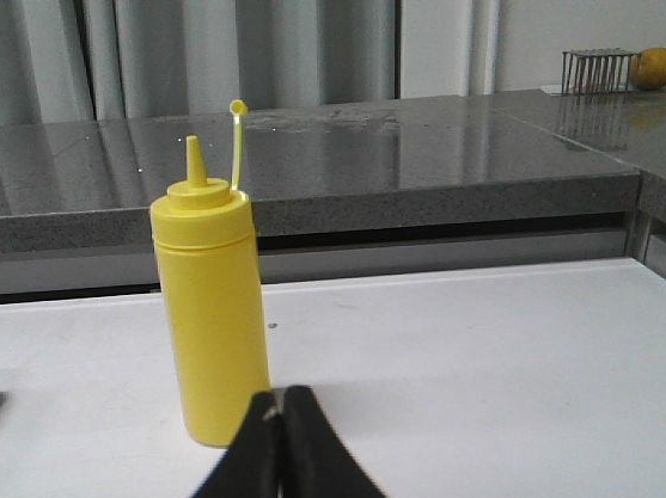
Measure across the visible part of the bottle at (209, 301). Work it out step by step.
Physical size ≈ 20.1 cm
Edge pixels: (196, 136), (222, 446)
Size in pixels = √((222 - 196)² + (446 - 136)²) = 311 px
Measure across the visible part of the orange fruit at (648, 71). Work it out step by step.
Physical size ≈ 6.3 cm
Edge pixels: (648, 49), (648, 88)
Size in pixels = 88 - 49 = 39 px
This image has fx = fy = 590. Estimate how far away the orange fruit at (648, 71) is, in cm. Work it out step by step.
Depth = focal length × physical size / size in pixels = 590 × 6.3 / 39 = 95.3 cm
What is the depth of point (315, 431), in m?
0.094
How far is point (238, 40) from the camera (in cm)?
107.4
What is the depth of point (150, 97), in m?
1.119
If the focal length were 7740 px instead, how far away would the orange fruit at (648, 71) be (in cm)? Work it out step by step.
Depth = focal length × physical size / size in pixels = 7740 × 6.3 / 39 = 1250.3 cm
